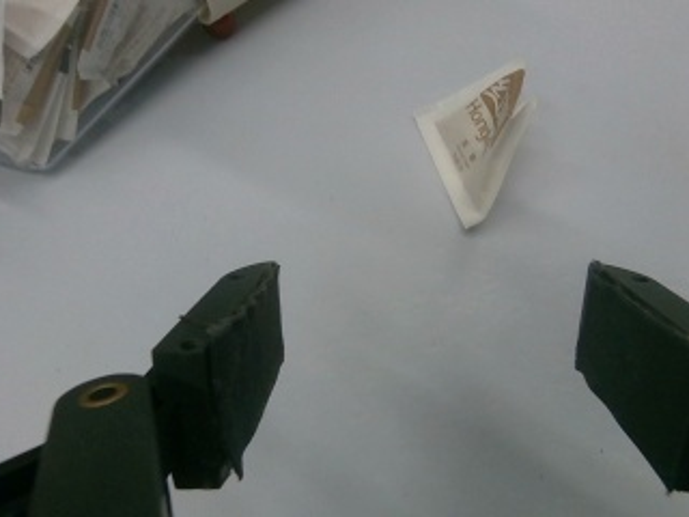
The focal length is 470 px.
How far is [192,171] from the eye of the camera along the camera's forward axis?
197mm

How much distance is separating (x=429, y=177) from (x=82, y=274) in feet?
0.429

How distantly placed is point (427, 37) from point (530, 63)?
54mm

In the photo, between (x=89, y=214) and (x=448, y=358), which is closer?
(x=448, y=358)

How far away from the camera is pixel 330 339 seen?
148 mm

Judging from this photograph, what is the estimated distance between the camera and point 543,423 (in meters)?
0.126

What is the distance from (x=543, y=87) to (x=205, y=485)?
0.209 m

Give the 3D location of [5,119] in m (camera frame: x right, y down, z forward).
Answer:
(-0.124, -0.051, 0.183)

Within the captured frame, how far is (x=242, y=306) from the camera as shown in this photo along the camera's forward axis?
80 millimetres

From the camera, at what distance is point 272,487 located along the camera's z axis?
12.6cm

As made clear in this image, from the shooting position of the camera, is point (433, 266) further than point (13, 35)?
No

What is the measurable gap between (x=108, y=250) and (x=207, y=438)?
0.424 ft

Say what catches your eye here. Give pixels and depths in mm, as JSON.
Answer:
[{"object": "sachet", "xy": [481, 134], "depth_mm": 176}]

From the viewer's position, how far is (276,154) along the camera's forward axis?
19.8 centimetres

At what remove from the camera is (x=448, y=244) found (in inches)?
6.42

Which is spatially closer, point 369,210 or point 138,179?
point 369,210

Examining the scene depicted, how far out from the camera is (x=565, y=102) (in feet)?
0.657

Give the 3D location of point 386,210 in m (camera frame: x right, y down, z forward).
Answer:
(0.016, -0.018, 0.175)
